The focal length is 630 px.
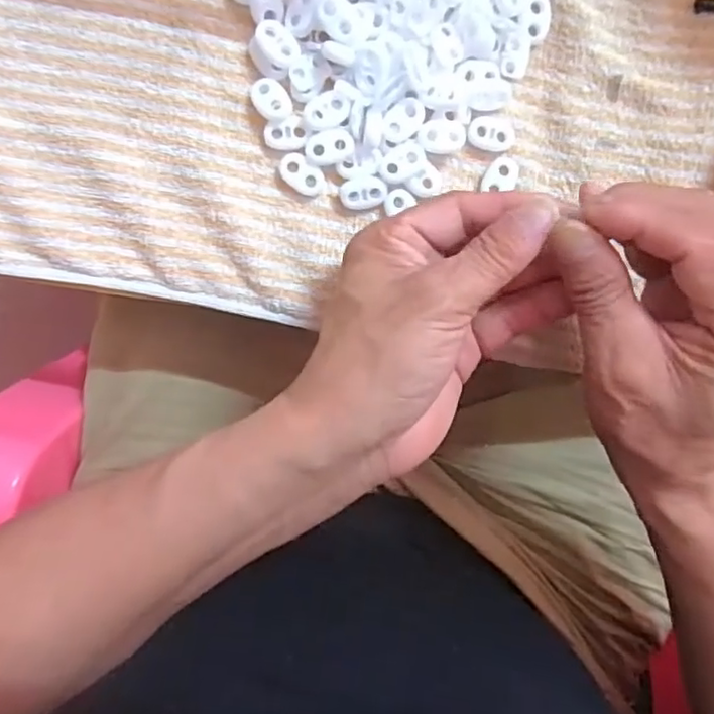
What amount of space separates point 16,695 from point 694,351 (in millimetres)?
284

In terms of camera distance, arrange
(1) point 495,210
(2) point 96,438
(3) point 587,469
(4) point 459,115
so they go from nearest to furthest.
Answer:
1. (1) point 495,210
2. (4) point 459,115
3. (2) point 96,438
4. (3) point 587,469

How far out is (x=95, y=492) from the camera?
26.3 centimetres

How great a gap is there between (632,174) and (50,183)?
28.2cm

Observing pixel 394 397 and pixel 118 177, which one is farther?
pixel 118 177

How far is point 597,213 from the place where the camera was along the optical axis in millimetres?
231

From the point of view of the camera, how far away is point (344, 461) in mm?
240

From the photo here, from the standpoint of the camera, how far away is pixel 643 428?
241 millimetres

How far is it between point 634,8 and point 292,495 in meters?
0.276

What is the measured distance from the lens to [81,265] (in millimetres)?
295

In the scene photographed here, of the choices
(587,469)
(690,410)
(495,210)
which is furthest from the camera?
(587,469)

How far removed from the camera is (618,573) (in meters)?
0.411

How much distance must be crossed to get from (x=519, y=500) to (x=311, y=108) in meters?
0.289

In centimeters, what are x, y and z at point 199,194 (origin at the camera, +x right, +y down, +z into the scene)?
(-7.4, -7.8, 29.0)

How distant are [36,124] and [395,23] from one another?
0.170 meters

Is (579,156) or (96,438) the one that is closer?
(579,156)

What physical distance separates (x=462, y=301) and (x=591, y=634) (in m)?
0.284

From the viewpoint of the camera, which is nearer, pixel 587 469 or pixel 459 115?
pixel 459 115

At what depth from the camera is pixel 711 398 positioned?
0.224m

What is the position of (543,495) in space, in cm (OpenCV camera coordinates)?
(12.4, 8.8, 42.9)

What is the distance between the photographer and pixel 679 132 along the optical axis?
30.4 centimetres

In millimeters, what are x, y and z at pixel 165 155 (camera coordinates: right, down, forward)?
(-89, -96, 289)

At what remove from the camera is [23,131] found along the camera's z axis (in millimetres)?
282
